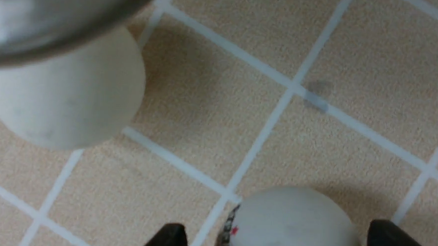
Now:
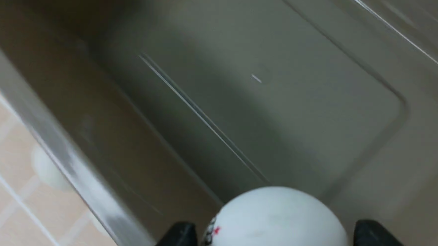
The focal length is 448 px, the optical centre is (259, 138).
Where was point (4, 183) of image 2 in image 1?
out of view
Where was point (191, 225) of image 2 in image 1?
on the gripper
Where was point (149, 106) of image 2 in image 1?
out of view
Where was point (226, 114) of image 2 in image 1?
out of view
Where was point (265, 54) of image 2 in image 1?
out of view
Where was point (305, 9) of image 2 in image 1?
out of view
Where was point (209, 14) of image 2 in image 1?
out of view
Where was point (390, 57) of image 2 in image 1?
out of view
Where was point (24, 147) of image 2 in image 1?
out of view
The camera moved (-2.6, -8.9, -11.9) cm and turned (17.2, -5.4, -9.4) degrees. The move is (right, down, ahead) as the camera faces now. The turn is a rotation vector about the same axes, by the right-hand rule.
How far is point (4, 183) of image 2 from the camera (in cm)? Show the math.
Same point in image 1: out of view, so can't triangulate
Depth by eye ≈ 31.2 cm
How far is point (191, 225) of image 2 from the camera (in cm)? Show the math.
Same point in image 1: it moves with the camera, so can't triangulate
Depth by eye ≈ 11.3 cm
